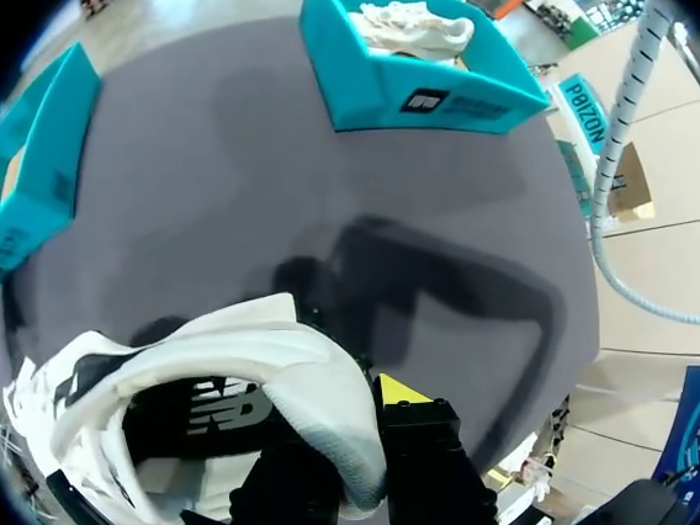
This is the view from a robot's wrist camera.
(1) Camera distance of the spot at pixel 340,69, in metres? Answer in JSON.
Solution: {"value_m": 0.247}
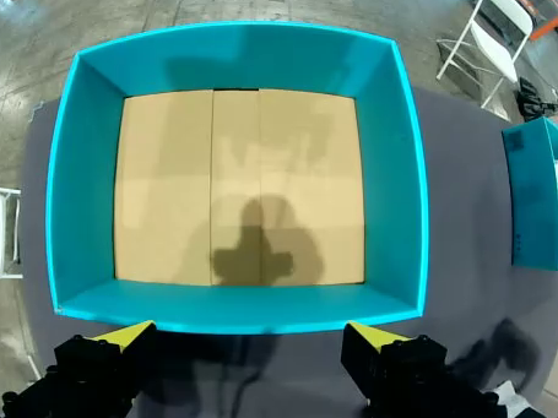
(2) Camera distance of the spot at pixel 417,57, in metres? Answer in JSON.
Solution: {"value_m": 1.282}
